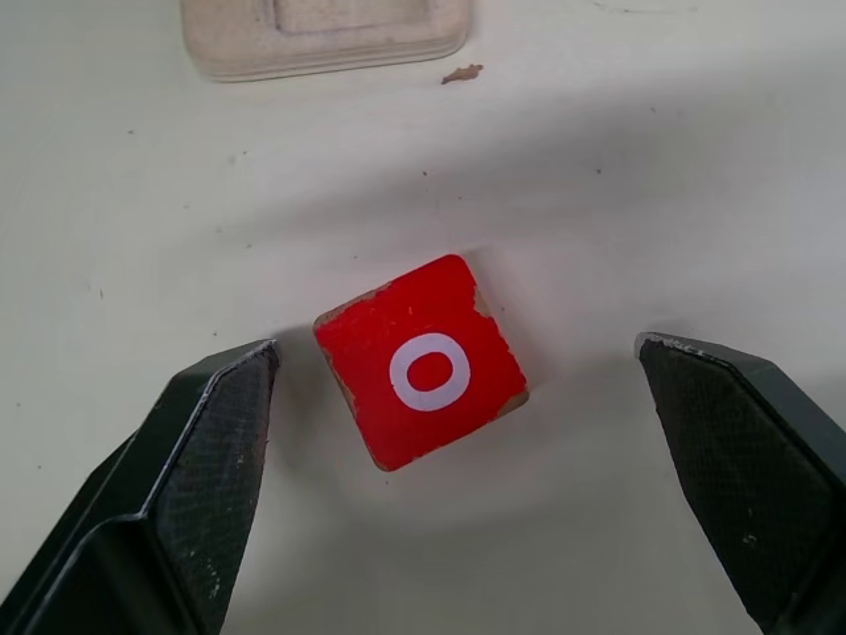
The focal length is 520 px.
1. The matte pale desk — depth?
11.6 cm
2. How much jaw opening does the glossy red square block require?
3.1 cm
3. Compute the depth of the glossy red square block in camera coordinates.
9.7 cm
